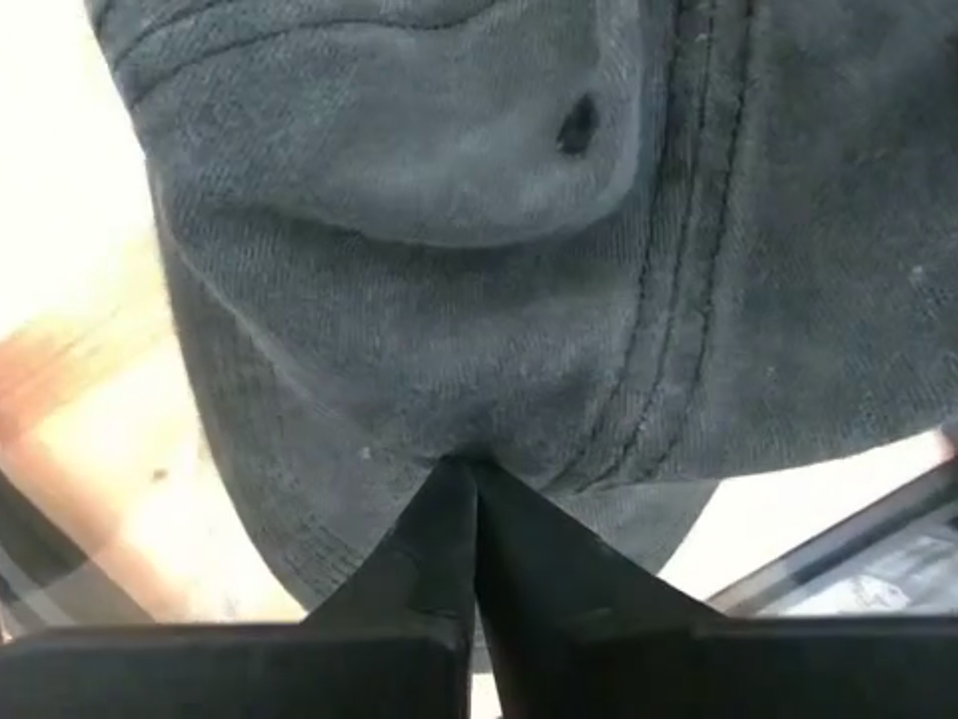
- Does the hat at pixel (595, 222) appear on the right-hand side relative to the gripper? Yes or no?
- yes
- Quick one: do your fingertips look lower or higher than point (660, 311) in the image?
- lower
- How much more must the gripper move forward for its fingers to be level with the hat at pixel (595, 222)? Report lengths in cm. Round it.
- 2 centimetres
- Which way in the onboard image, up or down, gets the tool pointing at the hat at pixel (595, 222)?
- up
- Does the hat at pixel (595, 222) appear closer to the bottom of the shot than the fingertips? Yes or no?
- no
